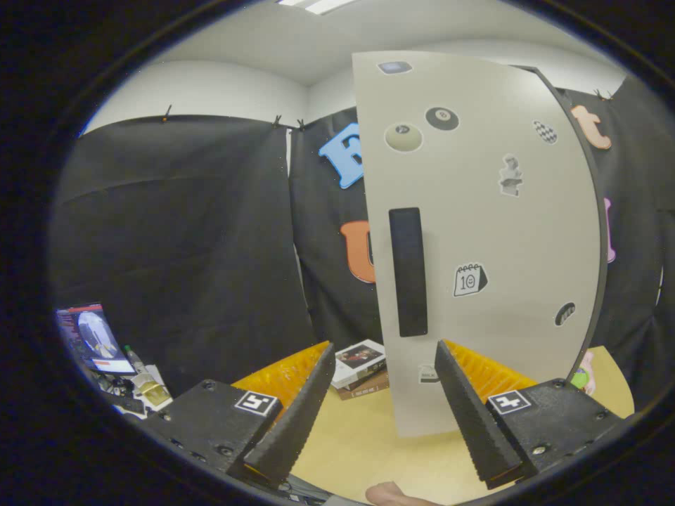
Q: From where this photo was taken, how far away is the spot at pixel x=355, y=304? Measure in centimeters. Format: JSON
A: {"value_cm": 99.3}
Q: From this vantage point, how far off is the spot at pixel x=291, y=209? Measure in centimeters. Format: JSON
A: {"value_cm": 110.8}
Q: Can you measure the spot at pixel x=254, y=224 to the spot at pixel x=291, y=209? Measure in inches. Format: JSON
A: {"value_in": 8.4}
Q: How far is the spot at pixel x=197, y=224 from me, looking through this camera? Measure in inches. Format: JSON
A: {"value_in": 32.7}
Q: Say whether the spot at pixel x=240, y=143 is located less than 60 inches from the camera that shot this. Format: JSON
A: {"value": true}
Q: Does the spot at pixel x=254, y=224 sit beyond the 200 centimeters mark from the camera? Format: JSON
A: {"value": false}
